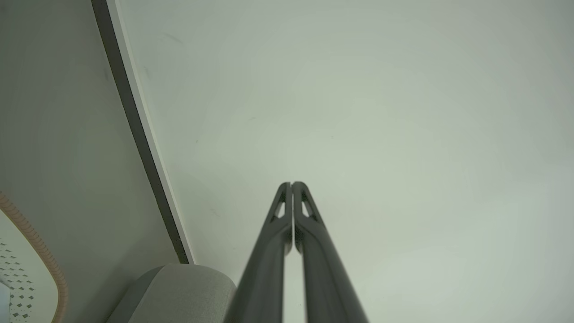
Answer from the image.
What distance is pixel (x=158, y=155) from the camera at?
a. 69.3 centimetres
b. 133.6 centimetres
a
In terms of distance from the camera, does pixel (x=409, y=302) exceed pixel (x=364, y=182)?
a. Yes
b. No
a
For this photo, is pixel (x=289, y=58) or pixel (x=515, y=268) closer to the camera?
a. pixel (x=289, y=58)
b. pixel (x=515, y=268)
a
